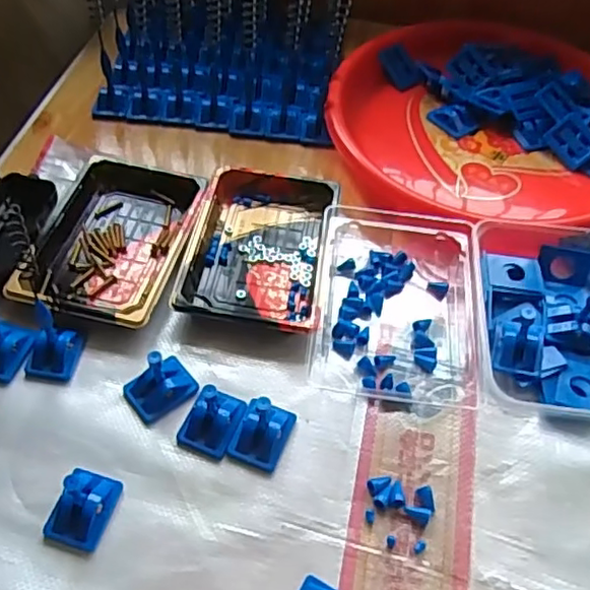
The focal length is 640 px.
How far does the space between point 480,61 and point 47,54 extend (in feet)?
1.602

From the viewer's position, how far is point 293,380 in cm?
45.5

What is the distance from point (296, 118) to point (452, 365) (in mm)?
298

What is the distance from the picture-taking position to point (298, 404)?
441mm

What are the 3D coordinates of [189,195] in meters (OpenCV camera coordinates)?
(-0.091, -0.085, 0.542)

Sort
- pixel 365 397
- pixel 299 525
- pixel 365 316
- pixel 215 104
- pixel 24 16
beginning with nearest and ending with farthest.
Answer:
pixel 299 525 < pixel 365 397 < pixel 365 316 < pixel 215 104 < pixel 24 16

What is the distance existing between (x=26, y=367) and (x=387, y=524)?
0.881ft

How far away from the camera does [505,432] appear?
1.449 feet

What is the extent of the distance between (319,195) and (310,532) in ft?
0.969

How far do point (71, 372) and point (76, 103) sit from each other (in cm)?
32.5

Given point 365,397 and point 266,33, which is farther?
point 266,33

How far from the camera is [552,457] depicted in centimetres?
43.4

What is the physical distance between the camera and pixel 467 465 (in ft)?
1.392

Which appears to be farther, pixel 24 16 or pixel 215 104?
pixel 24 16

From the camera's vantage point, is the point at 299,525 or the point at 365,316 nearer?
the point at 299,525

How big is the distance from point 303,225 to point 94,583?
1.046 feet

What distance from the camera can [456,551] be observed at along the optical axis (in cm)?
38.9

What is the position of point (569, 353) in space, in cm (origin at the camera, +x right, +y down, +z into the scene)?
(19.9, 4.3, 47.3)

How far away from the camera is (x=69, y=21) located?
73.5 centimetres

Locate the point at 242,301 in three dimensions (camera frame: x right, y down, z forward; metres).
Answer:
(-0.042, 0.005, 0.501)

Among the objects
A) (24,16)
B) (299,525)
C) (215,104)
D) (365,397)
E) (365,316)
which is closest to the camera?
(299,525)

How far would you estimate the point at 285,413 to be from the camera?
431mm

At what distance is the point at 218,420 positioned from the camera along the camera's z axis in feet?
1.368
